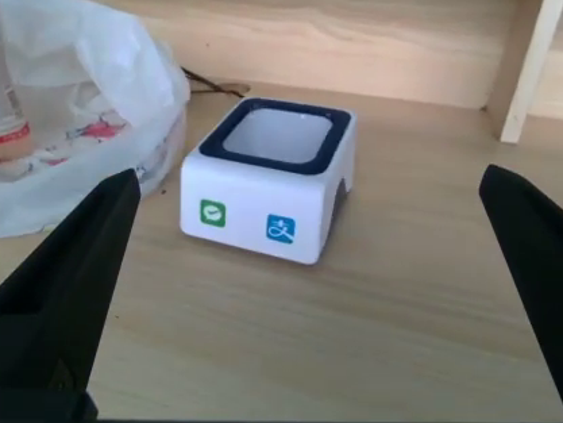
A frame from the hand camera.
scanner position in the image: x=269, y=200
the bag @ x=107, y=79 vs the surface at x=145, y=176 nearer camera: surface at x=145, y=176
